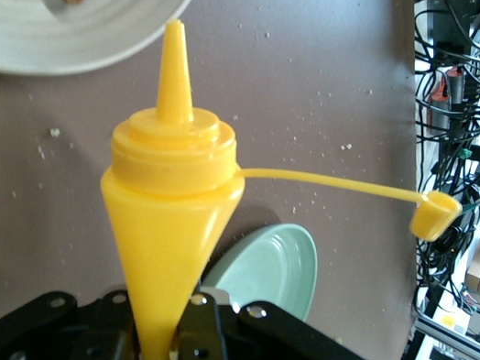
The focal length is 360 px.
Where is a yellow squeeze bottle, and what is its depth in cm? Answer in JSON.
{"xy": [173, 184], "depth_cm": 10.3}
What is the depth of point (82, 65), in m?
0.157
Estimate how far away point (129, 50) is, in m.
0.171
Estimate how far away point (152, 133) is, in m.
0.103
